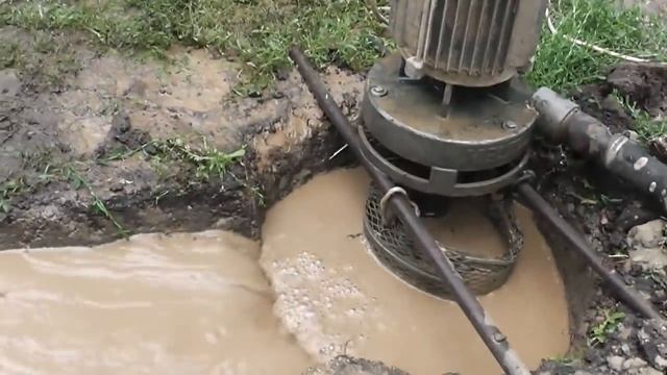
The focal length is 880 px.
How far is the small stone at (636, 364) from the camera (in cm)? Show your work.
Opposite edges: (622, 365), (646, 362)
Real size ≈ 7.3 cm
Size in pixels = √((646 - 622)² + (365 - 362)²) = 24 px
Distance from the camera = focal length · real size / size in pixels = 880 · 7.3 / 24 = 267.7 cm
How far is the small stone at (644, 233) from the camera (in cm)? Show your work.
Opposite edges: (627, 233), (663, 233)
Real size ≈ 12.4 cm
Size in pixels = 663 - 627 = 36 px
Distance from the camera = focal length · real size / size in pixels = 880 · 12.4 / 36 = 303.1 cm
